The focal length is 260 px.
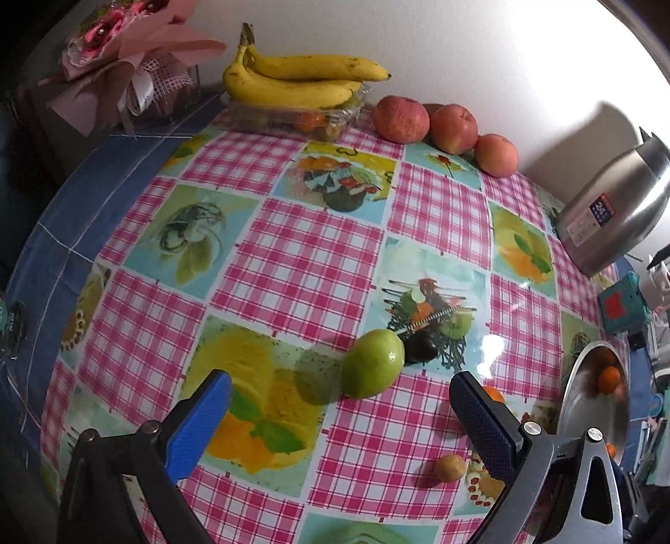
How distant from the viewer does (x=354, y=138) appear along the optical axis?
32.9 cm

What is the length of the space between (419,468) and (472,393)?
128 millimetres

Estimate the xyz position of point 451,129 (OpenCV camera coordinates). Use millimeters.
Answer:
(162, -206, 304)

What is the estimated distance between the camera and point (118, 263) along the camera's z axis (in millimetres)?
206

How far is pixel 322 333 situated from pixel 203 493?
0.167 m

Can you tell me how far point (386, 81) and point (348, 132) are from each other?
4.60 inches

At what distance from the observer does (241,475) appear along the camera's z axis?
13.9cm

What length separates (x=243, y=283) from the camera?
0.212m

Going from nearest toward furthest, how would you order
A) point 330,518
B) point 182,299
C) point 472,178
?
1. point 330,518
2. point 182,299
3. point 472,178

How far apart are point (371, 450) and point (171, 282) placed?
22.0 cm

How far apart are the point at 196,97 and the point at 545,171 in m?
0.653

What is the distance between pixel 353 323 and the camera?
20.7 centimetres

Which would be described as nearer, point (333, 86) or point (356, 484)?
point (356, 484)

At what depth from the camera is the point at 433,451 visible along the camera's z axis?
162 millimetres

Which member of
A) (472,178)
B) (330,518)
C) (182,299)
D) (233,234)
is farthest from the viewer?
(472,178)

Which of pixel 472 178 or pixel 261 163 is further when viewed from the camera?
pixel 472 178

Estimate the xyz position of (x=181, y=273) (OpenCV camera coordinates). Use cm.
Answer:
(-14.0, -0.1, 21.0)

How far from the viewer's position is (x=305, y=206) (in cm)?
25.6

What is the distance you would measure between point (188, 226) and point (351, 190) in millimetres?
175

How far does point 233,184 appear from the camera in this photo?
0.262 m

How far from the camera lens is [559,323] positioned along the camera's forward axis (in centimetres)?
22.9

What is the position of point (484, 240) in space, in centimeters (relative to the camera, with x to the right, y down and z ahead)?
(17.1, -3.9, 26.4)

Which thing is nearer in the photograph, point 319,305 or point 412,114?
point 319,305
